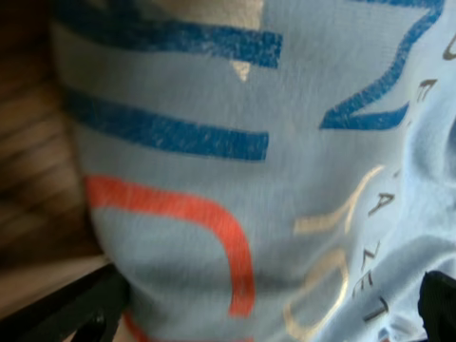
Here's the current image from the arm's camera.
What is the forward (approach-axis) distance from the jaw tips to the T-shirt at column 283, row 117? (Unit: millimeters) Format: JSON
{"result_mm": 11}

